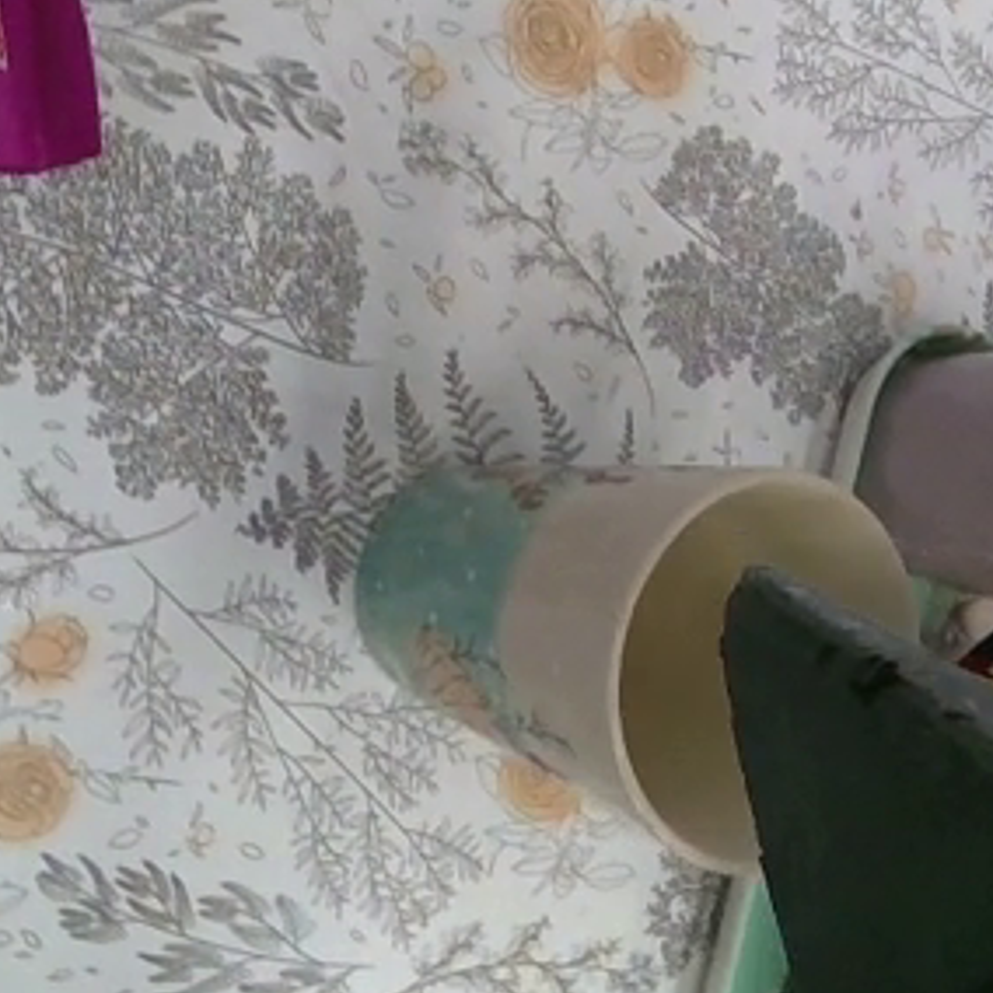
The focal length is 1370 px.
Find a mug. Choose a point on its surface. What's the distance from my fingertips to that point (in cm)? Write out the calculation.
Where the fingertips would meet: pixel (312, 571), depth ≈ 14.9 cm
Mug: pixel (547, 599), depth ≈ 31.7 cm
Ahead = object depth − fingertip depth = 31.7 − 14.9 = 16.8 cm
Right of the fingertips ≈ 5.2 cm
Down from the fingertips ≈ 2.8 cm
Distance = √(ahead² + right² + down²) = √(16.8² + 5.2² + 2.8²) = 17.8 cm
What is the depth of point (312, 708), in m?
0.410
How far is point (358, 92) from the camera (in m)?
0.412
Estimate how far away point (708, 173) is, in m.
0.473
